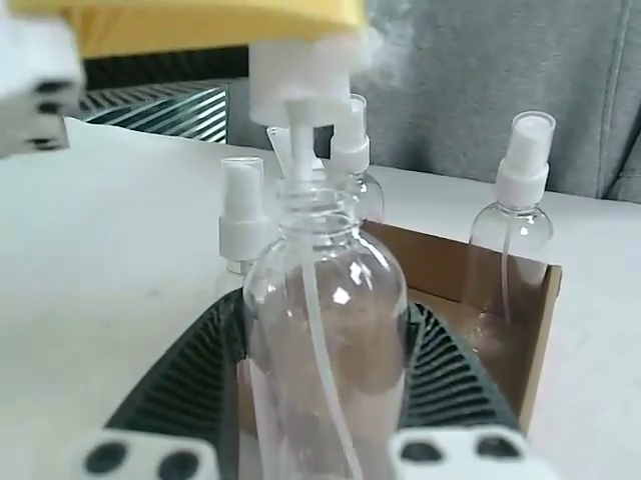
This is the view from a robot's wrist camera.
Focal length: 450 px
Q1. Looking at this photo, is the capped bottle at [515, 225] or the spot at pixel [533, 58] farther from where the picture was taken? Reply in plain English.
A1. The spot at pixel [533, 58] is the farther one.

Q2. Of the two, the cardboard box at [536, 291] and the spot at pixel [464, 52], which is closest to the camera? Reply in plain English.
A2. Looks like the cardboard box at [536, 291].

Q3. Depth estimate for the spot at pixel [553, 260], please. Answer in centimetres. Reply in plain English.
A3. Somewhere near 36.7 centimetres.

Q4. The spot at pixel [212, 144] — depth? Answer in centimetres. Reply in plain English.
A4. The camera is 56.6 centimetres from the spot at pixel [212, 144].

